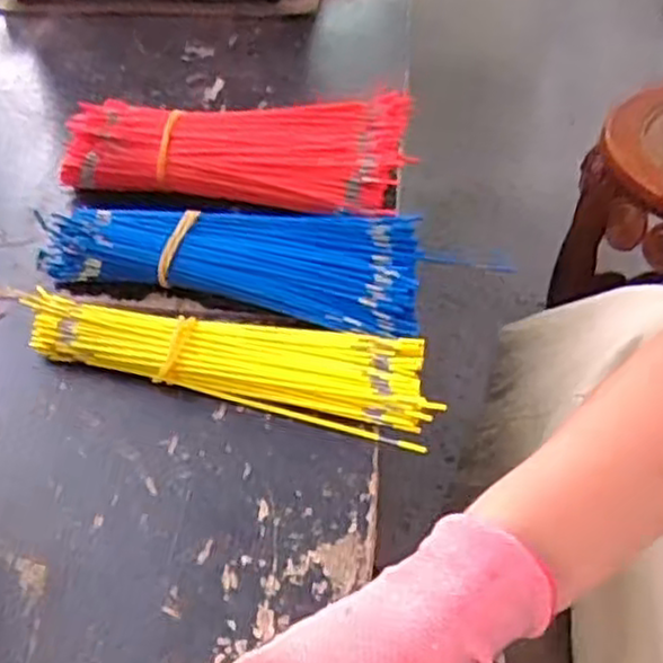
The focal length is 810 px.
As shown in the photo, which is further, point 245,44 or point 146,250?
point 245,44

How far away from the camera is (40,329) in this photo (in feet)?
1.578

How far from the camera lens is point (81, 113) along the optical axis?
1.971ft

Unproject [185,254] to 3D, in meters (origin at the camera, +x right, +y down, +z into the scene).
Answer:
(-0.094, -0.049, 0.515)

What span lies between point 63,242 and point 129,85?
27.1 cm

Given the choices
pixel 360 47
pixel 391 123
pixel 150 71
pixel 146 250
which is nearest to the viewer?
pixel 146 250

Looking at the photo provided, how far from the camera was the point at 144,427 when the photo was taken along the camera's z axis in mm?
449

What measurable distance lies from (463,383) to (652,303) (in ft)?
2.225

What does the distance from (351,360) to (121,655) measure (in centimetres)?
20.3

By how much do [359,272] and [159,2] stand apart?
46.4cm

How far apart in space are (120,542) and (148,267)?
19.0 cm

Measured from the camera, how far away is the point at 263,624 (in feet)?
1.199

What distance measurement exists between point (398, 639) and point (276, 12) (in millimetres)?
698

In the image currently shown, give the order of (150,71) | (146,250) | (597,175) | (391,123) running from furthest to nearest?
1. (597,175)
2. (150,71)
3. (391,123)
4. (146,250)

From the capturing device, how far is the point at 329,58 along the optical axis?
81.6 centimetres

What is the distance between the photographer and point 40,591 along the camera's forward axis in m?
0.378

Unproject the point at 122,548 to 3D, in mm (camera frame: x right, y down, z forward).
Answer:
(-106, 109, 396)

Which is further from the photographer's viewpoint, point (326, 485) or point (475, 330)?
point (475, 330)

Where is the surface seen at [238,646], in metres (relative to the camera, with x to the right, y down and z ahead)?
(-0.042, 0.142, 0.357)

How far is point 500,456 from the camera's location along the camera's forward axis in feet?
1.933

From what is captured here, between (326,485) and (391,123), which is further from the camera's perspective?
(391,123)

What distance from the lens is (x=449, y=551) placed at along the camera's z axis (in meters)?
0.289

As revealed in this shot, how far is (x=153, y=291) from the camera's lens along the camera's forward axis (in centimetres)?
52.6
